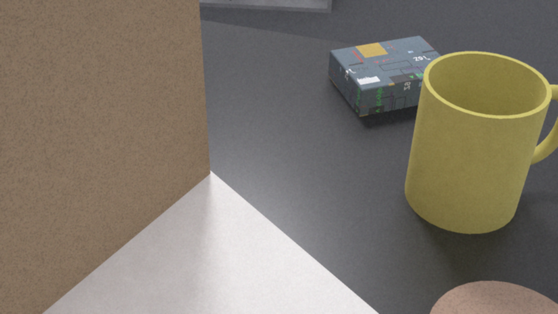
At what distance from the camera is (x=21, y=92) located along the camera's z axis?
1.065 feet

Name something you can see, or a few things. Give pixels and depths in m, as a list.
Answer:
- mug (474, 148): 0.413 m
- box (382, 73): 0.564 m

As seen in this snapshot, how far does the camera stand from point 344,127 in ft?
1.803

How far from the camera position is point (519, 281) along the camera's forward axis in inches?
16.66

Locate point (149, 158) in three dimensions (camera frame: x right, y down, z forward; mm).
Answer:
(-83, 1, 429)

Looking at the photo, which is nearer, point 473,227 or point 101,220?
point 101,220

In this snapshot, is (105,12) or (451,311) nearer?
(105,12)

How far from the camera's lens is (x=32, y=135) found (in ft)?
1.116

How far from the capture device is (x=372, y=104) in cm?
55.7

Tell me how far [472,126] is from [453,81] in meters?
0.073

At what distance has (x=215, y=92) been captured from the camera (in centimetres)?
58.8

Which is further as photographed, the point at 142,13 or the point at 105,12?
the point at 142,13

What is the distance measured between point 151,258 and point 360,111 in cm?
22.0

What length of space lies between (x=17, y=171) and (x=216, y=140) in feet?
0.691

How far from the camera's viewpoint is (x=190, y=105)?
17.58 inches

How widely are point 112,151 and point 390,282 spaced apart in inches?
7.40

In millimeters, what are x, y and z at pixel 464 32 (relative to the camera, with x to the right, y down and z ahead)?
(652, -437, 2371)

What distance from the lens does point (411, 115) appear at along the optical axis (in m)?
0.564
